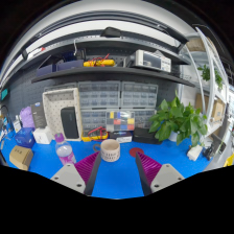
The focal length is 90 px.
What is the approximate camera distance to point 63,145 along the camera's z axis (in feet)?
0.767

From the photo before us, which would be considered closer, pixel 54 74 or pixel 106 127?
pixel 54 74

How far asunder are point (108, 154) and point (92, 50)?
74.5 cm

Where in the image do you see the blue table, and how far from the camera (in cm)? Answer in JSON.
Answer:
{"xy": [117, 180], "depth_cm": 33.0}

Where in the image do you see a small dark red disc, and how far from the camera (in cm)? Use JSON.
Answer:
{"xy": [133, 152], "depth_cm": 50.3}

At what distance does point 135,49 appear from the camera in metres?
0.548

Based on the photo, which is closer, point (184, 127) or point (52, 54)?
point (184, 127)

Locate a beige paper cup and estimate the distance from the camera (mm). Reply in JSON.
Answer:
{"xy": [111, 152], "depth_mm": 397}

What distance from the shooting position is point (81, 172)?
0.084 metres

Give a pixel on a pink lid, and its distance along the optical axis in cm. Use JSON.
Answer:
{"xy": [59, 138], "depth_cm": 22.2}

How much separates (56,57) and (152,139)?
865 millimetres

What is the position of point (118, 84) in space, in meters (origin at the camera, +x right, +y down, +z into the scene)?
(0.008, -0.208, 0.560)

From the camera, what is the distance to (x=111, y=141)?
477mm

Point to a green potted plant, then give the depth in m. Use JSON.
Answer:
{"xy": [180, 121], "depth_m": 0.462}

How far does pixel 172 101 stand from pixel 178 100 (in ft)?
0.213

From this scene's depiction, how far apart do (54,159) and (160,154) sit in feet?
2.054

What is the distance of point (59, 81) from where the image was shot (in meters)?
0.628

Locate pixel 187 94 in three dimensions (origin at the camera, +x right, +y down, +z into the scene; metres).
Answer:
(0.909, -0.286, 0.892)

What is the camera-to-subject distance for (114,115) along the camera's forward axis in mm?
598

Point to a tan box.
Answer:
[20, 157]

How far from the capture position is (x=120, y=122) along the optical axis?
1.999 ft

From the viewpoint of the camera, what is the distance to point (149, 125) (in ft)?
2.416
